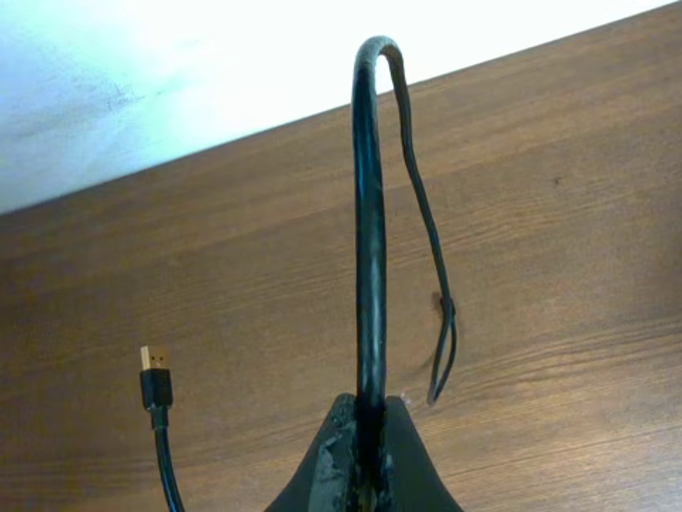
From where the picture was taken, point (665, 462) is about 41.7 cm away.
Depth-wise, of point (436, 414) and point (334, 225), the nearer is point (436, 414).
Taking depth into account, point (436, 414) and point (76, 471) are 44.0 cm apart.
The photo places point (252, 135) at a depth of 67.6 cm.
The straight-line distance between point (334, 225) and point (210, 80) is 23.2 cm.
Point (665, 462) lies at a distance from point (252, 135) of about 63.2 cm.
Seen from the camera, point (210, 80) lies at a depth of 57.7 cm.
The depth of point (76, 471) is 57.8 cm.
